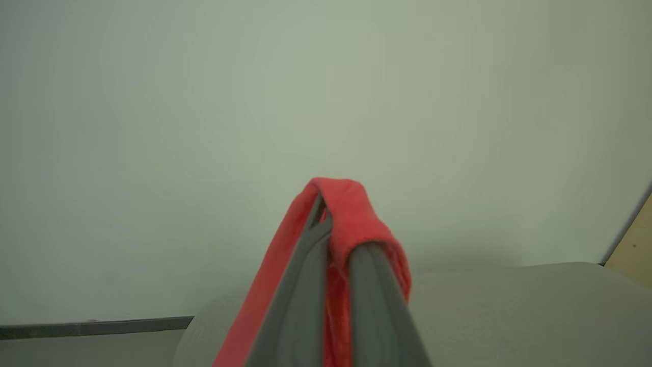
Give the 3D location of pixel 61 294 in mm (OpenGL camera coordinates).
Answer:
(-684, -292, -617)

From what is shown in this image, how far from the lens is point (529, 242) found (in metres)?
0.783

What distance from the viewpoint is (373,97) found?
49.0cm

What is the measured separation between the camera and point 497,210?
693mm

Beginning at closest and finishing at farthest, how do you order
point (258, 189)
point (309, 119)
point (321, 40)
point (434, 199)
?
point (321, 40) < point (309, 119) < point (258, 189) < point (434, 199)

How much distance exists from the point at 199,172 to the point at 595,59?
867 mm

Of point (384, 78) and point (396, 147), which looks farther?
point (396, 147)

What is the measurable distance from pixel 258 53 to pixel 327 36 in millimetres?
121

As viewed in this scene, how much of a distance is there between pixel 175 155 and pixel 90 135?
149 millimetres

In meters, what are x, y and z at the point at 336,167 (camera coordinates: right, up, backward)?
(0.026, 0.031, -0.560)

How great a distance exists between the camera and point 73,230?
0.539 m

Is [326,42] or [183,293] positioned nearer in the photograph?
[326,42]

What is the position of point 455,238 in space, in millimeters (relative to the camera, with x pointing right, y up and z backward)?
(379, -165, -724)

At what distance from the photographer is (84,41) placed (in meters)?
0.378

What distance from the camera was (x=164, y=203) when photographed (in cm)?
54.3

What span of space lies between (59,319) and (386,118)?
0.943 meters

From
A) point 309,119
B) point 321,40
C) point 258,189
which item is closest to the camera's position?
point 321,40

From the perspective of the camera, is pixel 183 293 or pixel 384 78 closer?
pixel 384 78

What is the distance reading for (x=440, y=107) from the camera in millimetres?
516

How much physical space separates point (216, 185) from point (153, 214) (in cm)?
15.8

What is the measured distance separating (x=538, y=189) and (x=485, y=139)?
265 millimetres

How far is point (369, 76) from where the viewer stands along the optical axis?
1.540 feet

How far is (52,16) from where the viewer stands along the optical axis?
0.354m
